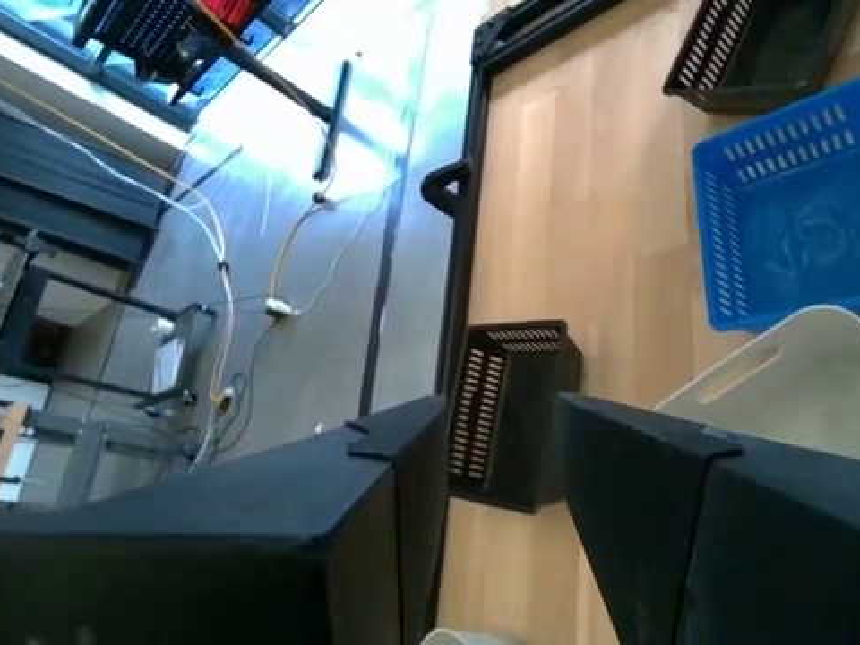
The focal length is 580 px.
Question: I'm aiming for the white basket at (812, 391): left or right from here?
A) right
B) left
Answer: A

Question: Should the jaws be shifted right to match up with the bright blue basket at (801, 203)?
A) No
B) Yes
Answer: B

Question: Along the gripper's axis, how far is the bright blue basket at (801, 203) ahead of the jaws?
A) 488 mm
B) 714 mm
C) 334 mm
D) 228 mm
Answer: C

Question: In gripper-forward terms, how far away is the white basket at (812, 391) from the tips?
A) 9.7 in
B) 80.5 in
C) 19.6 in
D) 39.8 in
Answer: A

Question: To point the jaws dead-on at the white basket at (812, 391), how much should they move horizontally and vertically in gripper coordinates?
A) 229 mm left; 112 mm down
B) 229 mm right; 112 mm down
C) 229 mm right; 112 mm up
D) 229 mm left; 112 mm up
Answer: B

